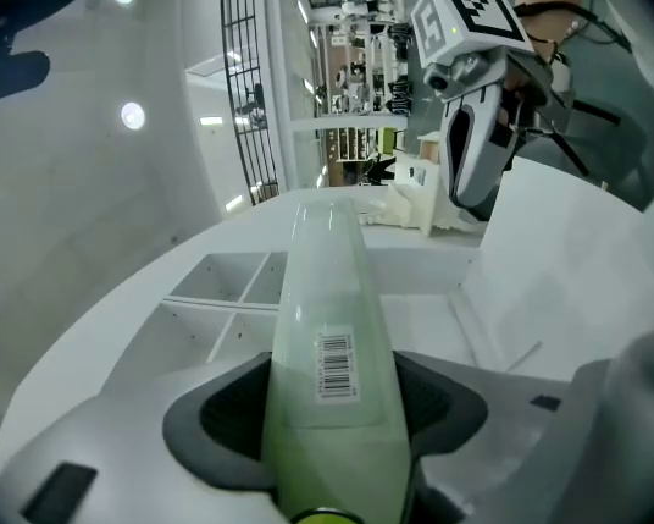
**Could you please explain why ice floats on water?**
Ice floats because it is less dense than liquid water.

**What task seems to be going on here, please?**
A gripper is handling a barcoded item.

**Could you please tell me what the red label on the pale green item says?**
The label is white, not red.

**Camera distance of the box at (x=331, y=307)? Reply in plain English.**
Somewhere near 4.2 inches.

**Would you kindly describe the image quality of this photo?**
The photo is a little soft and strongly curved, as if taken through a wide-angle lens.

